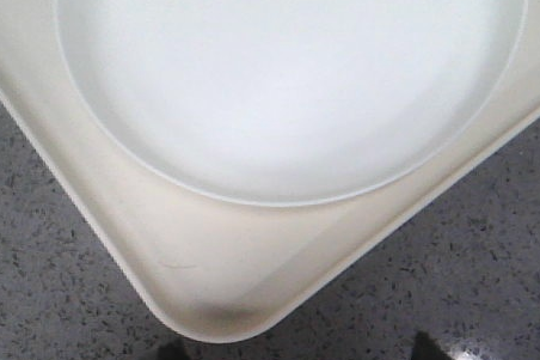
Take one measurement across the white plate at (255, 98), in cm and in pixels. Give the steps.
Physical size ≈ 15.8 cm
Edges: (85, 99), (485, 99)
Size in pixels = 485 − 85 = 400 px
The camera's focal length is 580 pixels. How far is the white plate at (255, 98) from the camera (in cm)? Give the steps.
Depth = focal length × physical size / size in pixels = 580 × 15.8 / 400 = 22.9 cm
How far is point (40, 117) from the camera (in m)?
0.249
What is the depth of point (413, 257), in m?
0.226
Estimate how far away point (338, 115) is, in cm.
23.8
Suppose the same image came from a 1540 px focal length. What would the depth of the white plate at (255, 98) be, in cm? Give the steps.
Depth = focal length × physical size / size in pixels = 1540 × 15.8 / 400 = 60.8 cm
